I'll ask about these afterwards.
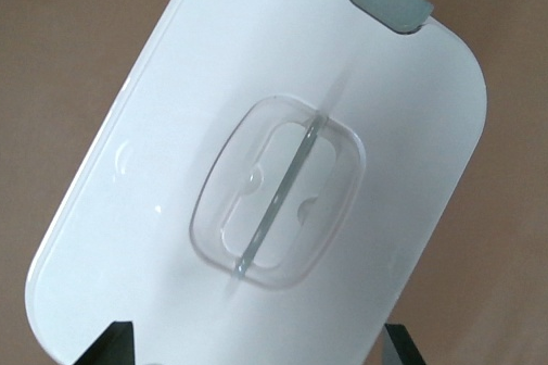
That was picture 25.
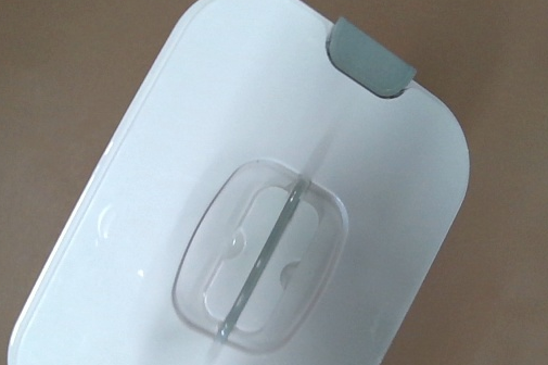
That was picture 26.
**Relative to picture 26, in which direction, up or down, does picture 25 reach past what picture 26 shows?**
Down.

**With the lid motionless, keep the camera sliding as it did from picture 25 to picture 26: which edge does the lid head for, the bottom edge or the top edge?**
The bottom edge.

